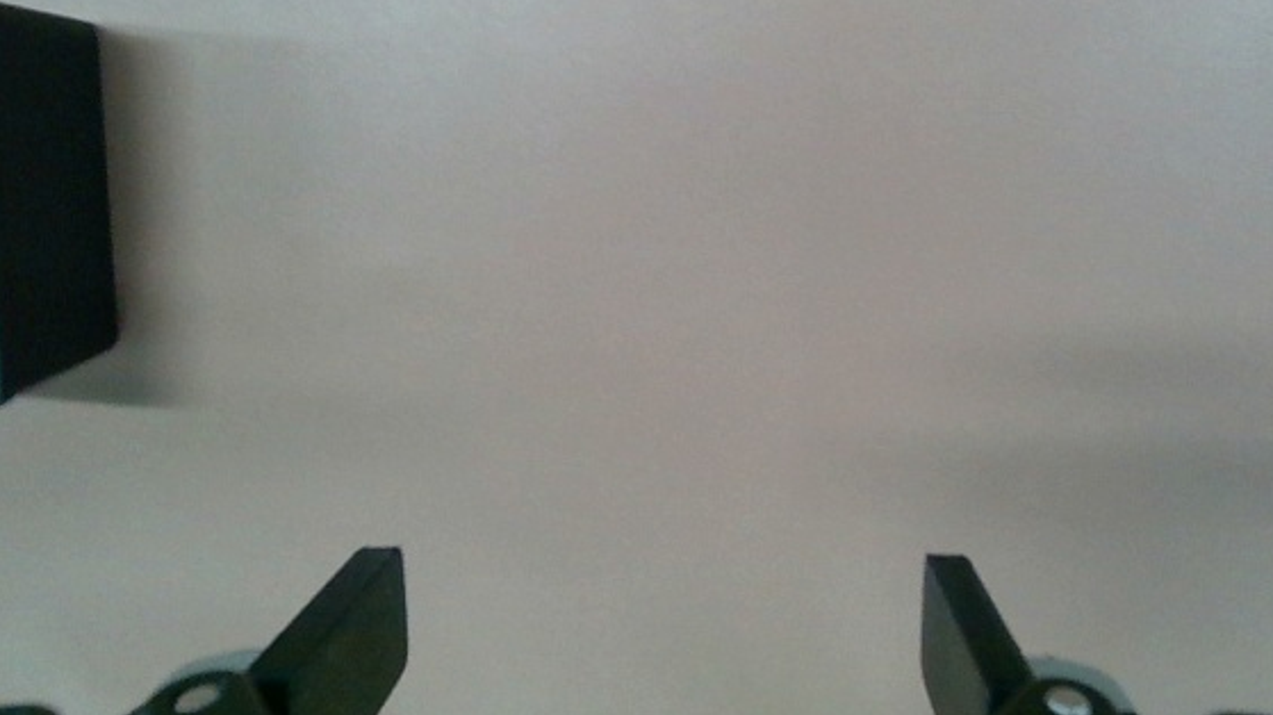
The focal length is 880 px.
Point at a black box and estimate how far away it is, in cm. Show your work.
Pixel: (55, 249)
Edge pixels: (58, 17), (58, 372)
Size in pixels = 372 − 17 = 355 px
Actual size ≈ 22.3 cm
Depth = focal length × actual size ÷ size in pixels = 880 × 22.3 ÷ 355 = 55.3 cm
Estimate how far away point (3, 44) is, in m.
0.503
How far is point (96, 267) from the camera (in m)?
0.586
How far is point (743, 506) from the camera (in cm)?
59.3
